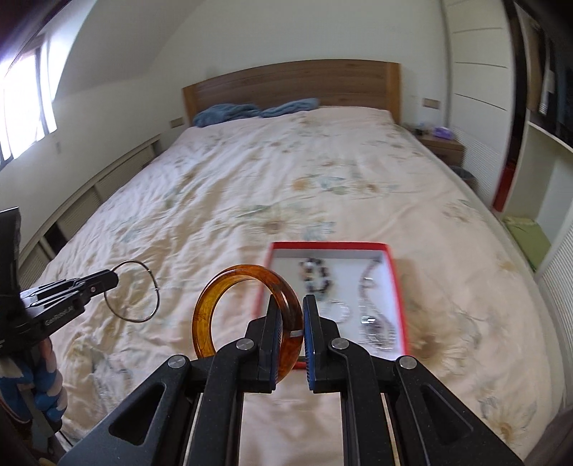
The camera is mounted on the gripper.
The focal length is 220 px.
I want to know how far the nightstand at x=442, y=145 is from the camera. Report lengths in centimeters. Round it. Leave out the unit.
127
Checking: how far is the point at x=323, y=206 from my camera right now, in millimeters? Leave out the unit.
518
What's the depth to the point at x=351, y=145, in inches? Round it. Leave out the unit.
35
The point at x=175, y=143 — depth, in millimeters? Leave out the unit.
1381
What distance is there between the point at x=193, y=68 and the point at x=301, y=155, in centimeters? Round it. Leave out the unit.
162
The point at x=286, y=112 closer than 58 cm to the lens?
nope
